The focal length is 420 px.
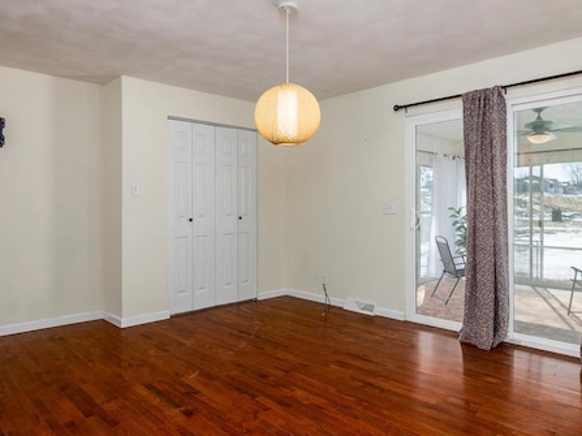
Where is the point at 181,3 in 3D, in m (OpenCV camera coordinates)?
(-0.71, -1.40, 2.68)

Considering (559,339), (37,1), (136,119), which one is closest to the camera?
(37,1)

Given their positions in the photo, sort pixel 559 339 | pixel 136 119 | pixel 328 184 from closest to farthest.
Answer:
pixel 559 339, pixel 136 119, pixel 328 184

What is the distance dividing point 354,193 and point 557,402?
2855 mm

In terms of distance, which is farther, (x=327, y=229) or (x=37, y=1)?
(x=327, y=229)

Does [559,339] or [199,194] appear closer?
[559,339]

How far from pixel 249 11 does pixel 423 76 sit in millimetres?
2263

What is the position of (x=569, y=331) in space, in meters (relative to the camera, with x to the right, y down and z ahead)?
(2.29, 0.93, 3.63)

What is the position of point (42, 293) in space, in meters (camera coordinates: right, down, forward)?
(-2.51, 0.76, 4.21)

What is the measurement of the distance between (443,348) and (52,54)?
4.22m

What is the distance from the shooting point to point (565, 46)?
136 inches

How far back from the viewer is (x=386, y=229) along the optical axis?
4.73m

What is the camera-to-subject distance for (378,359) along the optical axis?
347cm

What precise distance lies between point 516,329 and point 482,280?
53cm

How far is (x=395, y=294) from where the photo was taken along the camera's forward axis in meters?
4.68

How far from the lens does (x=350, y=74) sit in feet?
14.0

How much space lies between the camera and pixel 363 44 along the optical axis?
3447mm

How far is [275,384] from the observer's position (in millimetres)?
2963

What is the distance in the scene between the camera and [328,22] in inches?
118

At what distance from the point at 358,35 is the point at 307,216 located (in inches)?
108

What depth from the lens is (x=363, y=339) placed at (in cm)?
399

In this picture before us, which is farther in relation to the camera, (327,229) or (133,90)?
(327,229)

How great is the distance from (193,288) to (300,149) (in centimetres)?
226
